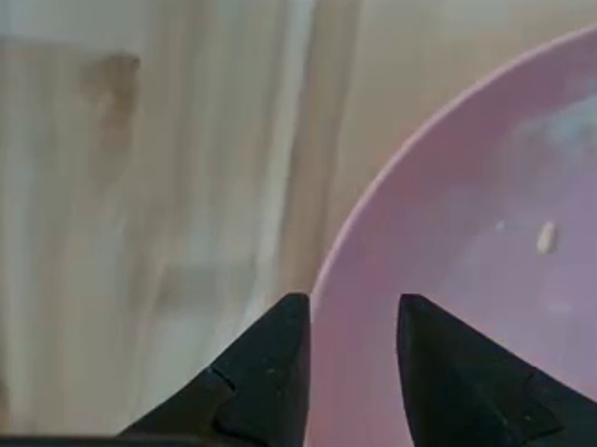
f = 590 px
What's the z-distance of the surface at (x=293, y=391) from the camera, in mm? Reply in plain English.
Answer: Its depth is about 77 millimeters.
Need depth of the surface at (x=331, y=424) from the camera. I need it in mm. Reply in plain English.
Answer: 191 millimeters from the camera.
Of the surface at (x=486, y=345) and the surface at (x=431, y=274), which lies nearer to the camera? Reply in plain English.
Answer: The surface at (x=486, y=345), by the look of it.
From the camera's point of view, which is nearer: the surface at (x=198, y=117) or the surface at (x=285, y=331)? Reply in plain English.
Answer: That would be the surface at (x=285, y=331).
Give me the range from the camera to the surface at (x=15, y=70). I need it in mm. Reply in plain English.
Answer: Its depth is about 160 millimeters.
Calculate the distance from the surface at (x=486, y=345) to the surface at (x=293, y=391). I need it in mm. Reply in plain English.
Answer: Just about 28 millimeters.
